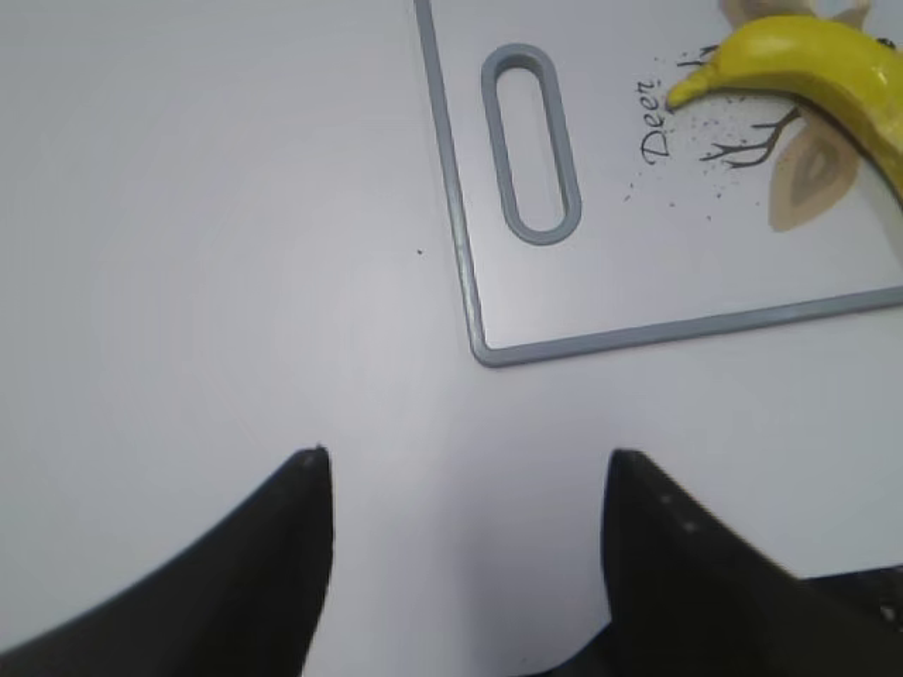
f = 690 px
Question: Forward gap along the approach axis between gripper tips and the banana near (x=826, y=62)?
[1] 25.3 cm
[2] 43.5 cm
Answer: 1

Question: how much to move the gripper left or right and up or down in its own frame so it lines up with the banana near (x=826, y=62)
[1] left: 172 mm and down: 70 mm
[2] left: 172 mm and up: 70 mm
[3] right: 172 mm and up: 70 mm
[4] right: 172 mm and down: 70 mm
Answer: 3

